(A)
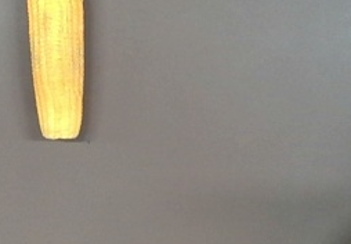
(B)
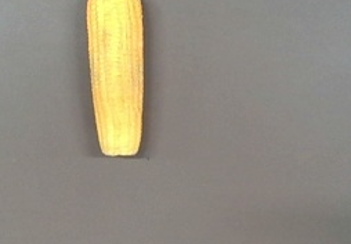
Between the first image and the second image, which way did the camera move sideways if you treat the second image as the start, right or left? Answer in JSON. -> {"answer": "right"}
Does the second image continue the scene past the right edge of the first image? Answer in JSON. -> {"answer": "no"}
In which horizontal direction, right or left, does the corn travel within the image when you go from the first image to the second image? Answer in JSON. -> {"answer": "right"}
